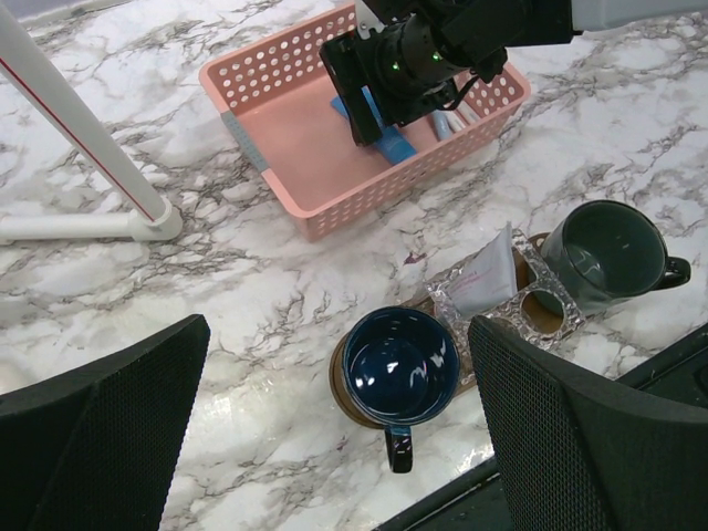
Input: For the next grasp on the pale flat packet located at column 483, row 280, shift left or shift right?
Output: Going by the photo, right.
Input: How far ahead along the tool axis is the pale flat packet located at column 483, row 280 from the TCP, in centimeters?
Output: Around 10.9 cm to go.
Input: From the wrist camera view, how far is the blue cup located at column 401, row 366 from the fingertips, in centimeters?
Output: 26.8 cm in a straight line.
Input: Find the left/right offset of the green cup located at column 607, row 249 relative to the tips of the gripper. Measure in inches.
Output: Best guess: 10.0 in right.
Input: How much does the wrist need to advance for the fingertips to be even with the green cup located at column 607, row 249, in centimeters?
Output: 20.6 cm more.
